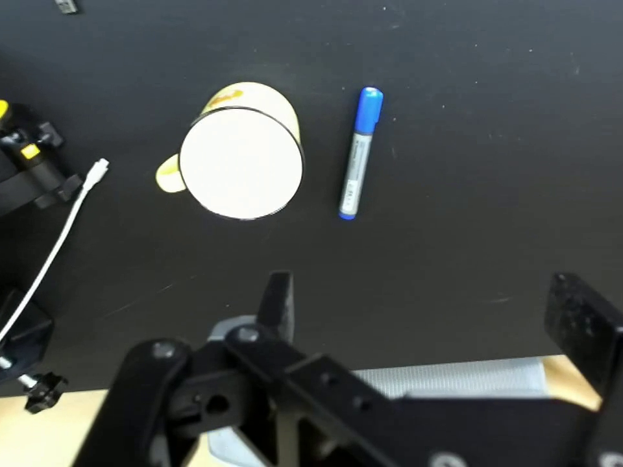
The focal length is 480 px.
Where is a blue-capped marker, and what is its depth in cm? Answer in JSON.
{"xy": [370, 101], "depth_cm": 41.7}
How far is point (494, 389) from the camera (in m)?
0.69
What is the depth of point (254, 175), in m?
0.37
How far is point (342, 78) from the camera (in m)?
0.42
